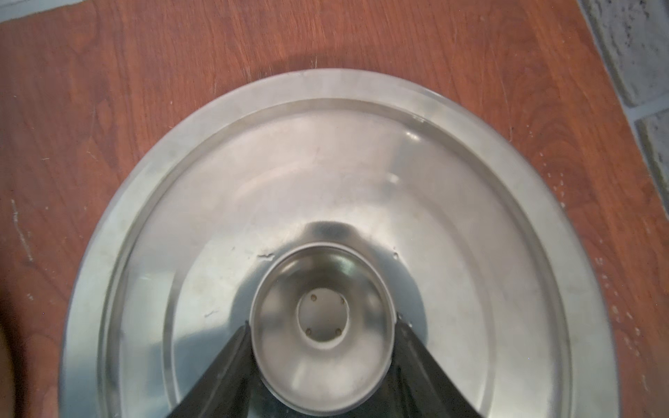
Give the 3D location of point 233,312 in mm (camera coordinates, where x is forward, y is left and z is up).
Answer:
(127, 49, -53)

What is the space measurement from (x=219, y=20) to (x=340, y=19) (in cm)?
10.0

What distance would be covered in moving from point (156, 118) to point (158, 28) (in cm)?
7.4

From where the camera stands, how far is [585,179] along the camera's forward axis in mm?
174

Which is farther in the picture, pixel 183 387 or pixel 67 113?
pixel 67 113

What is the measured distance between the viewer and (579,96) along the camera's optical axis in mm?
180

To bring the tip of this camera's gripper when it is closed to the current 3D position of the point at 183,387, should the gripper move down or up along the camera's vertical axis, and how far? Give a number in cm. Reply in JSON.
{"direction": "down", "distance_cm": 3.5}

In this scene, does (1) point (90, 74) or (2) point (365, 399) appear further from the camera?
(1) point (90, 74)

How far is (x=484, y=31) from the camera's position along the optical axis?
0.186 meters

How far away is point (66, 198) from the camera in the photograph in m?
0.184

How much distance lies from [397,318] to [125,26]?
0.952ft

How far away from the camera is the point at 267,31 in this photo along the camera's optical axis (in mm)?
191

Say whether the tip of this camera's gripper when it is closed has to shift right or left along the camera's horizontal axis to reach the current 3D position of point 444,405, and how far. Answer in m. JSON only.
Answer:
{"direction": "right", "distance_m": 0.030}

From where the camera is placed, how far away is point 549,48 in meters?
0.184

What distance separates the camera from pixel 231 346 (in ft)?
0.267

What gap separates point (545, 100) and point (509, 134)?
1.53 inches

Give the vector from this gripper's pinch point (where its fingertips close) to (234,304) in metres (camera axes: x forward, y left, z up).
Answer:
(0.032, 0.050, 0.001)

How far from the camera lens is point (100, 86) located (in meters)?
0.193

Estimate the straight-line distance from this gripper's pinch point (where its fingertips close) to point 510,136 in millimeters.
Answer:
191

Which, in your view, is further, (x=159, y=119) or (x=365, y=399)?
(x=159, y=119)

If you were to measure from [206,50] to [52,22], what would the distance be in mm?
142

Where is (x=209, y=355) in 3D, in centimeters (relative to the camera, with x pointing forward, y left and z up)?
(12.3, 6.1, -7.3)

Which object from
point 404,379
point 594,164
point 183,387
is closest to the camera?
point 404,379

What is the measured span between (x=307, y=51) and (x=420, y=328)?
198 mm

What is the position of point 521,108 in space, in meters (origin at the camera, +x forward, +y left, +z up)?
(0.179, -0.151, 0.070)

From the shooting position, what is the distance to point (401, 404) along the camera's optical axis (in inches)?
3.52

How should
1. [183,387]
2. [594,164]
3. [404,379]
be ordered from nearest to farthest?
[404,379]
[183,387]
[594,164]
